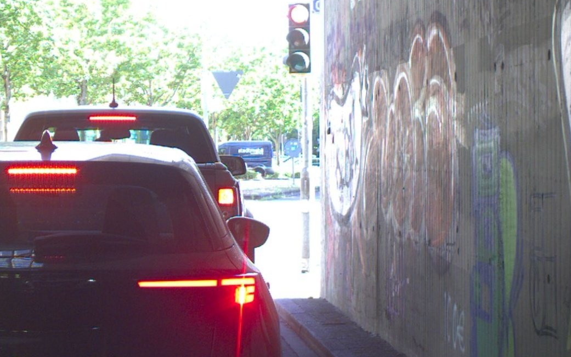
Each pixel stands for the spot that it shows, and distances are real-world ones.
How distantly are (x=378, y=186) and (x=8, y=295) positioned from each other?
867 centimetres

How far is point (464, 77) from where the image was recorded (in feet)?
36.0

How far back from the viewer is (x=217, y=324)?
658cm

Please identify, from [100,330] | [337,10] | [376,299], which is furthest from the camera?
[337,10]

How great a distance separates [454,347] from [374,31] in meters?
4.36

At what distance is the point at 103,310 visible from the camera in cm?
645

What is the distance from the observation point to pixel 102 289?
6.39 m

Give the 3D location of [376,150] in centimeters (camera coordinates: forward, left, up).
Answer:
(1499, -72, 22)

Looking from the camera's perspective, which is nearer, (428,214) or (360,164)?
(428,214)

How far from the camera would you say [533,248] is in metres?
9.10

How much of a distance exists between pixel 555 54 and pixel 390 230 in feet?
18.4

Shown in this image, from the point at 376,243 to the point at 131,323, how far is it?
8.75m

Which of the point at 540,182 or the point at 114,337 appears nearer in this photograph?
the point at 114,337

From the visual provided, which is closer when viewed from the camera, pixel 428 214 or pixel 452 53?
pixel 452 53

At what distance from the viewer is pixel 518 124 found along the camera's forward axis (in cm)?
945

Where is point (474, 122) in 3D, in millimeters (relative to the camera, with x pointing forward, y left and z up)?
(10619, -1059, 316)

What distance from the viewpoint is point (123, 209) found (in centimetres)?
665

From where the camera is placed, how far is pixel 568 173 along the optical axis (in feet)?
27.5

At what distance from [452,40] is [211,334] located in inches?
205

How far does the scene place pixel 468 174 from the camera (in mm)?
10918

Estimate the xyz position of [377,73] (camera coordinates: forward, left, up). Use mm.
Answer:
(14965, -731, 824)

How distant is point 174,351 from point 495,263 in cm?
386

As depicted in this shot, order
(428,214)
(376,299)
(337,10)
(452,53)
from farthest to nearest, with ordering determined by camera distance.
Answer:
(337,10) → (376,299) → (428,214) → (452,53)
